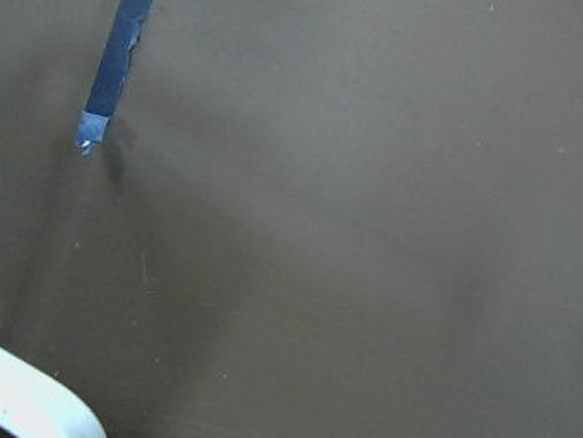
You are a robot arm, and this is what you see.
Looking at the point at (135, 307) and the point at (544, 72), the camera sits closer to the point at (544, 72).
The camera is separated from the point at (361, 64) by 254 mm.
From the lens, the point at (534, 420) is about 262 mm away.
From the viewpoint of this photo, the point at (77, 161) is 288 mm away.
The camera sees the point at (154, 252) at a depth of 288 mm.
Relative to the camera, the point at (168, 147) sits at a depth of 278 mm.
